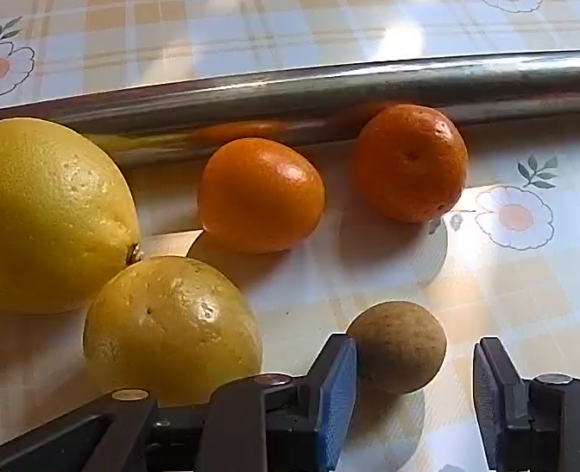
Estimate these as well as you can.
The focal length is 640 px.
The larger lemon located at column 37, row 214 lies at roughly 15.9 cm from the camera.
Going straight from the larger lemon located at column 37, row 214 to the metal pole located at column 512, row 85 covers 17.8 cm.
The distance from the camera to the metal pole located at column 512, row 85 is 23.5 cm.
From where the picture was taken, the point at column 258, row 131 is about 21.9 cm away.
